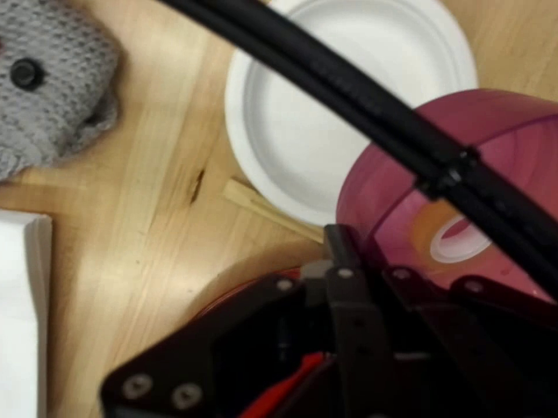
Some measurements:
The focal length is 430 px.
The surface at 269,20 lies at a distance from the surface at 155,168 of about 23 cm.
In the real scene, the surface at 43,130 and the surface at 516,77 are separated by 30 cm, point to point.
A string stretched from the surface at 11,226 to the surface at 86,325 would measure 10 cm.
For the surface at 43,130 versus the surface at 86,325, closer to the camera is the surface at 43,130.
Comparing how far the surface at 269,20 and the surface at 155,168 are from the camera, the nearer is the surface at 269,20.
